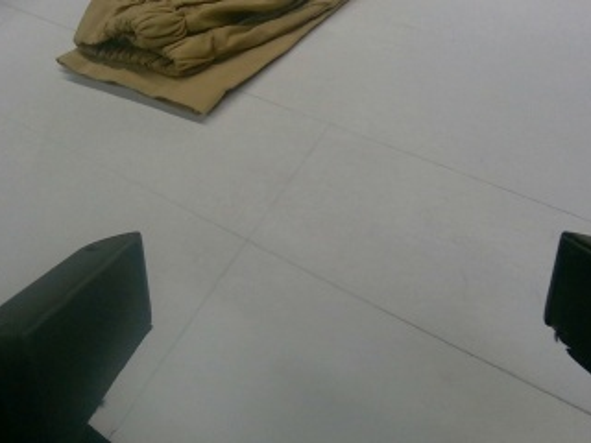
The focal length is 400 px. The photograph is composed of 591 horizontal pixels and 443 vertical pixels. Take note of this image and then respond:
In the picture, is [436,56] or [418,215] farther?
[436,56]

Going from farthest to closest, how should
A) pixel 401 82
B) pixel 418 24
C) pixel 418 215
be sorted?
pixel 418 24
pixel 401 82
pixel 418 215

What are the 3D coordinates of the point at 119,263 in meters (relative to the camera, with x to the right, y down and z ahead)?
(-0.034, 0.008, 0.079)

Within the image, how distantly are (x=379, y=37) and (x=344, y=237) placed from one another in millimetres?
165

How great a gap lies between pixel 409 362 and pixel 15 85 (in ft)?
1.082

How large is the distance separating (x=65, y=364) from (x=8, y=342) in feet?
0.034

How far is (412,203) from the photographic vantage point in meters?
0.219

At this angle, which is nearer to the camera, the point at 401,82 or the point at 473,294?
the point at 473,294

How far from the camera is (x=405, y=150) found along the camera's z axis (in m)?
0.238

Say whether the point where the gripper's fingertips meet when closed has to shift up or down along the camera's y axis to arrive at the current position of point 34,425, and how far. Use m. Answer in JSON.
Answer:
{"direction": "down", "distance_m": 0.023}

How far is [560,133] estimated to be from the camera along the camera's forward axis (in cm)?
23.3

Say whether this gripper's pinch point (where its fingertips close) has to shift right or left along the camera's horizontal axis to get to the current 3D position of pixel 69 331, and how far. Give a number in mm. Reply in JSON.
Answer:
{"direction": "left", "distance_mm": 49}

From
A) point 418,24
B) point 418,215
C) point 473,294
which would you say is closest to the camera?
point 473,294

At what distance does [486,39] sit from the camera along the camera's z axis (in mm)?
278

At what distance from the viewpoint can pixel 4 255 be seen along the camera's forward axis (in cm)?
22.9

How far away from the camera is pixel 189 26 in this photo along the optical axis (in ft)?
0.871

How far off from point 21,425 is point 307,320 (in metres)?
0.143

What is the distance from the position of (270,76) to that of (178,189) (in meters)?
0.105

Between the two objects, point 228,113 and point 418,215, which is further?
point 228,113

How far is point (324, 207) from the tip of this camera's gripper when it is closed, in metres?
0.112

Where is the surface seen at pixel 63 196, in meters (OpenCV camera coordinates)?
(-0.139, -0.015, 0.246)

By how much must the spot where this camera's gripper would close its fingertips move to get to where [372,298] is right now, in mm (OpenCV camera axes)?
(25, 31, 83)

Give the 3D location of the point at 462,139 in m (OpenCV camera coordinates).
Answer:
(0.101, -0.049, 0.238)

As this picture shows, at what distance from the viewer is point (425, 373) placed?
0.575ft

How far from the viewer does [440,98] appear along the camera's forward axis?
0.255 metres

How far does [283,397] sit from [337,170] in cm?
12.6

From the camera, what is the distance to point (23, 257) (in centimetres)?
22.7
